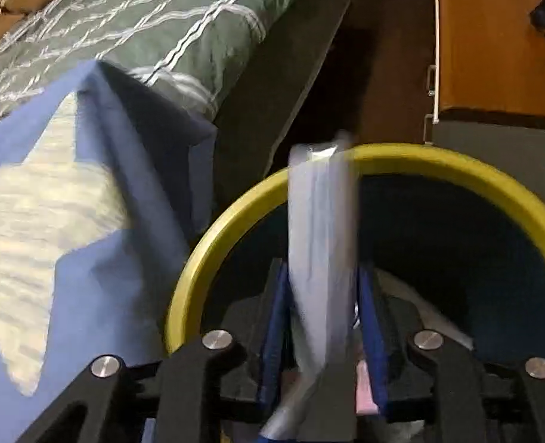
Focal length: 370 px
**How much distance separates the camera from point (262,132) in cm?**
87.2 centimeters.

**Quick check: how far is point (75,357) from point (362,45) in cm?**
189.2 centimeters.

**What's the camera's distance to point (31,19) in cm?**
159.9 centimeters.

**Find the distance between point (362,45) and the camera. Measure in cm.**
168.2 centimeters.

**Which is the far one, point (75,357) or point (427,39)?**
Point (427,39).

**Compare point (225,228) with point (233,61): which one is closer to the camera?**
Point (225,228).

